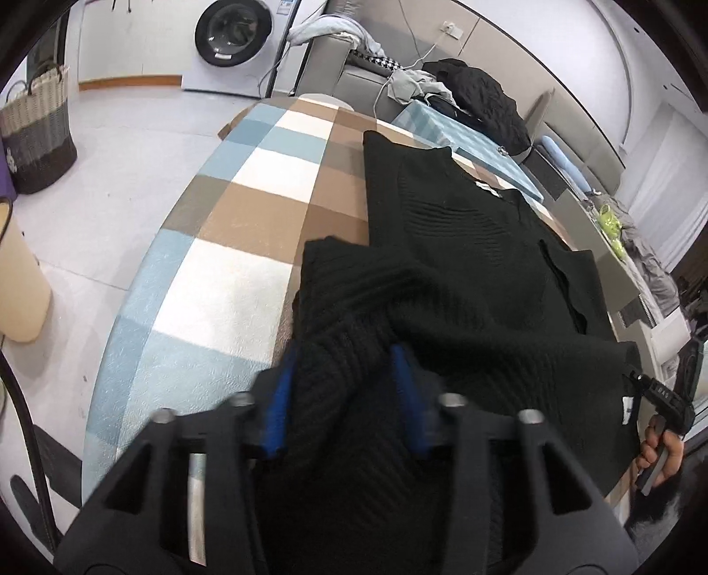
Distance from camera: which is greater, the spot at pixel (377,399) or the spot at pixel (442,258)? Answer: The spot at pixel (442,258).
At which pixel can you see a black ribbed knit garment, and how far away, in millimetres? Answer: (465,265), 238 mm
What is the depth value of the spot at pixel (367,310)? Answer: 148 mm.
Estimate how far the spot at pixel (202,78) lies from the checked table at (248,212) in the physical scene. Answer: 1927 mm.
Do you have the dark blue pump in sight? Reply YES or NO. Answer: NO.
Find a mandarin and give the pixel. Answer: I can't tell, because I don't see any mandarin.
